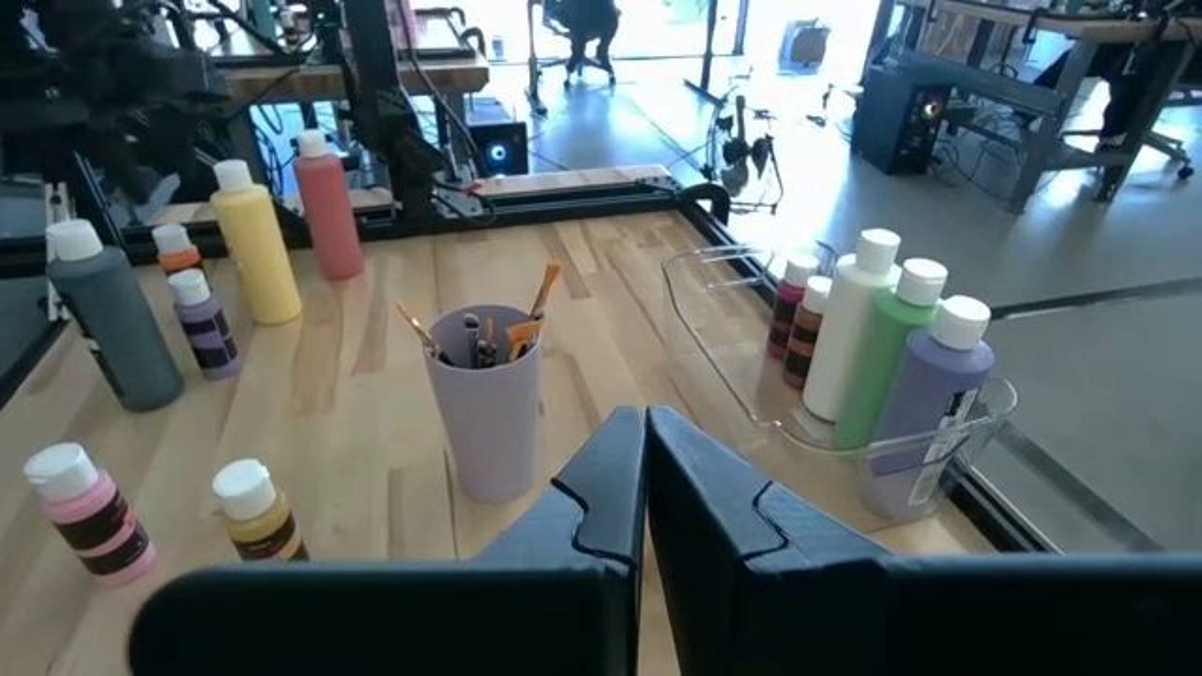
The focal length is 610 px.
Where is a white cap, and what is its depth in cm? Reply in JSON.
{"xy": [61, 470], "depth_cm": 33.7}
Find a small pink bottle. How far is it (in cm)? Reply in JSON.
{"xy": [89, 513], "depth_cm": 35.3}
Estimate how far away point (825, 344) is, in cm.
49.2
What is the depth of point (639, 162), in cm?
323.2
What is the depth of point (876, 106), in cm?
322.7
